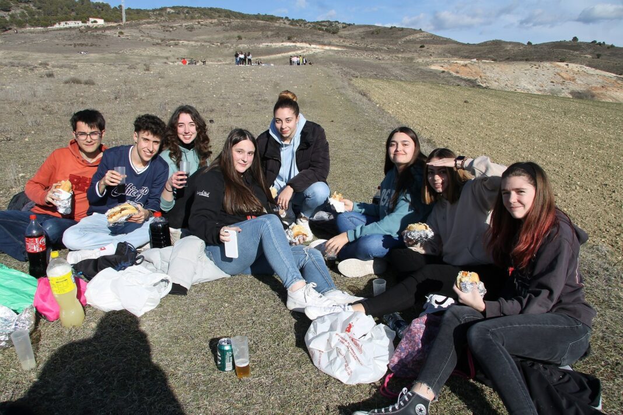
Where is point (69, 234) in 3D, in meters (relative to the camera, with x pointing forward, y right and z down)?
(4.30, -2.47, 0.28)

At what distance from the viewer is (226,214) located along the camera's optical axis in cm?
411

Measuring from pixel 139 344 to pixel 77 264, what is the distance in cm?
126

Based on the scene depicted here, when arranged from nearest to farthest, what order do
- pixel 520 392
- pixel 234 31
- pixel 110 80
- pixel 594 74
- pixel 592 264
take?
pixel 520 392, pixel 592 264, pixel 110 80, pixel 594 74, pixel 234 31

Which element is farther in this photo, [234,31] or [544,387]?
[234,31]

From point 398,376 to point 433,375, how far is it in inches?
15.8

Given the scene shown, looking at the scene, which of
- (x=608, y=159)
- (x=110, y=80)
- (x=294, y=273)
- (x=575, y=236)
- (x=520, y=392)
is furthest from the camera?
(x=110, y=80)

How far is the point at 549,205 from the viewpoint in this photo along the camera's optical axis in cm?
285

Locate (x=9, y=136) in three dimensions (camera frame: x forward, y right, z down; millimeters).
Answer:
(10125, -7235, -1713)

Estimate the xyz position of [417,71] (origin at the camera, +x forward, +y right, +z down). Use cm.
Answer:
(3928, 990, -1267)

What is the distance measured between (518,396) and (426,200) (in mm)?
2044

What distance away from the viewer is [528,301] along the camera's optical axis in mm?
2771

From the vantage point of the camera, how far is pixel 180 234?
4785 mm

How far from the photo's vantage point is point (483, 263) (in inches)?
144

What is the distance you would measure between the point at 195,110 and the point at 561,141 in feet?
43.4

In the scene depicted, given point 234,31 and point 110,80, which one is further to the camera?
point 234,31

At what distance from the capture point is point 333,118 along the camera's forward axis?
48.5 feet

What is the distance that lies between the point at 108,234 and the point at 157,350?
5.85ft

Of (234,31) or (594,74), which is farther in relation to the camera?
(234,31)

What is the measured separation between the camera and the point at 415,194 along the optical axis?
14.1ft

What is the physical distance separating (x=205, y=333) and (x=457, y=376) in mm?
1947

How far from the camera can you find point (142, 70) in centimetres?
2512

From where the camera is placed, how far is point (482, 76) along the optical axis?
4228 cm
